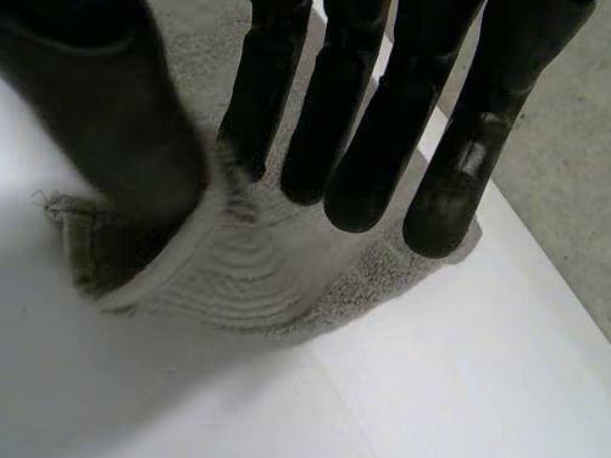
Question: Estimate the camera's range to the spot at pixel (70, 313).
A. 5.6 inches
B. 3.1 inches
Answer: A

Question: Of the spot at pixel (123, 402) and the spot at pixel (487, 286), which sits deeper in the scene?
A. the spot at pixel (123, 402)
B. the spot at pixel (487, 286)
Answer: B

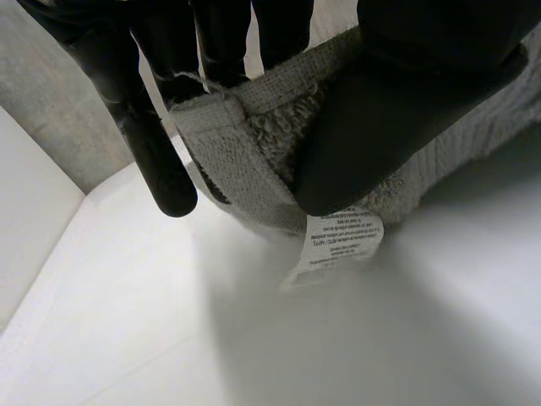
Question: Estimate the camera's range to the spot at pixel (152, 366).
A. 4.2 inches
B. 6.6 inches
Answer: B

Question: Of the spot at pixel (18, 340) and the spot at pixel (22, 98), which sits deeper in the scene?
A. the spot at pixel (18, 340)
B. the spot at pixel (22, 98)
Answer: B

